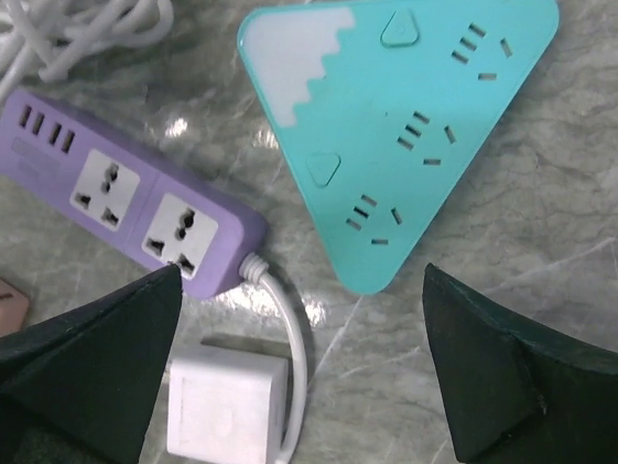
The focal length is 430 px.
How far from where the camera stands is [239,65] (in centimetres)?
23.7

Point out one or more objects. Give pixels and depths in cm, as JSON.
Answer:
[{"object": "teal triangular socket block", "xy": [416, 128], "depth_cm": 18.4}, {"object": "purple power strip", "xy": [131, 206], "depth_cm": 22.4}, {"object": "worktop", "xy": [571, 239], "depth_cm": 20.4}]

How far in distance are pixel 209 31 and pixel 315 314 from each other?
0.168 metres

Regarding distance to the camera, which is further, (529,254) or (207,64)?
(207,64)

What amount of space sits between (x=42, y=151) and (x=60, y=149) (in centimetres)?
1.2

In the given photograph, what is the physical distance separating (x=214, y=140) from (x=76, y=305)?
5.45 inches

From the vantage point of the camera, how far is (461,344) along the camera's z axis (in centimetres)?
10.9

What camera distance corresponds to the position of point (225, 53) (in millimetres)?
239

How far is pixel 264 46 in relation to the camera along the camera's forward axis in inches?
7.23

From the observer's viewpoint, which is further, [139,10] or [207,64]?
[207,64]

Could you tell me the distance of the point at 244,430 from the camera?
0.217 m

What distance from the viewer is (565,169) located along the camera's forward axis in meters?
0.203

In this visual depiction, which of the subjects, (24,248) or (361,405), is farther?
(24,248)

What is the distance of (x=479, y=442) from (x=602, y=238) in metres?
0.151

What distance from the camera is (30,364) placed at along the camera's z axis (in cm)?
7.4

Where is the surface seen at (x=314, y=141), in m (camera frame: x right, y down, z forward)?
(0.002, -0.039, 0.188)

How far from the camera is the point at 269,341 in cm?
24.4

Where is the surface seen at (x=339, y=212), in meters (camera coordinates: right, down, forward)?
(0.014, -0.009, 0.193)
